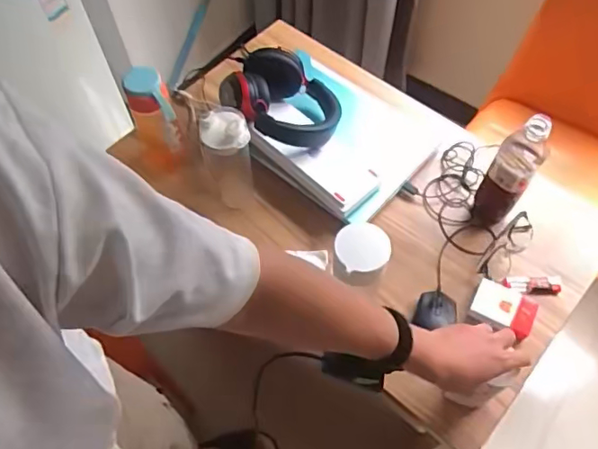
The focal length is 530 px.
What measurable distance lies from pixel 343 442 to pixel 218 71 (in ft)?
3.13

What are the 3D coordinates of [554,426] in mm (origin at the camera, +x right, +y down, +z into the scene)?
(986, 781, 2047)

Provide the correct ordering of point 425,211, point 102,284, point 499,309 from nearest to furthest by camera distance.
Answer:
point 102,284 < point 499,309 < point 425,211

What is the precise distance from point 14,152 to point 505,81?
56.03 inches

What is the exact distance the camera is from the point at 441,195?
0.93m

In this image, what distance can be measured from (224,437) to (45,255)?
1259 millimetres

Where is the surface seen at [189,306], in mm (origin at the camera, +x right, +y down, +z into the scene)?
(-74, 55, 359)

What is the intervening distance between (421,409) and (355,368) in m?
0.25

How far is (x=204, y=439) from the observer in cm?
139.5

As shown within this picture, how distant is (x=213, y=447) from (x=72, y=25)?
113.4cm

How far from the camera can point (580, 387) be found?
2.00 m

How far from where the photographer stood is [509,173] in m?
0.80

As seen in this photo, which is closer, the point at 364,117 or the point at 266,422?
the point at 364,117

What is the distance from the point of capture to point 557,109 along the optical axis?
139.7cm

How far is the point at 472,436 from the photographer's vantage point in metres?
0.73

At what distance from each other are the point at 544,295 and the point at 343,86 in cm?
51.9

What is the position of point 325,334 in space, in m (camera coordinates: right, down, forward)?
(0.023, 0.095, 0.458)

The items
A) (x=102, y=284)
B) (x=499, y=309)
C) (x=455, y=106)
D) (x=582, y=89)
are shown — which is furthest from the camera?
(x=455, y=106)

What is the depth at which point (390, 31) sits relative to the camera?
1.96 metres

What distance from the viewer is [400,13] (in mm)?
1874

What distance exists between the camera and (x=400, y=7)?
1863 millimetres

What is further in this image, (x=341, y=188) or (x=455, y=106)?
(x=455, y=106)
